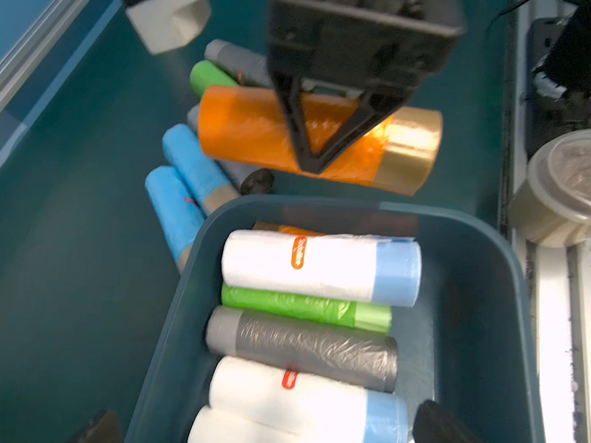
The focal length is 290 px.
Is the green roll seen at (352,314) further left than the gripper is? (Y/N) N.
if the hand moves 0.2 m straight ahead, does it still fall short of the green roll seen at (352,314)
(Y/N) N.
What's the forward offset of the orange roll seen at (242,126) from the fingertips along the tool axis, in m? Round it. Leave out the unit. 0.14
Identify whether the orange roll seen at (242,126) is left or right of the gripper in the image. left
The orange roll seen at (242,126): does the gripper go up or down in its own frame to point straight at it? up
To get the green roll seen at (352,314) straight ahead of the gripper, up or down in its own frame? down
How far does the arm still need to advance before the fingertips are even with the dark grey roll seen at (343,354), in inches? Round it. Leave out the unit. 4
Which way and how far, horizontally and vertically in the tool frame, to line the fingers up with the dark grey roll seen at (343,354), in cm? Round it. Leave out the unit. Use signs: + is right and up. (6, -8)
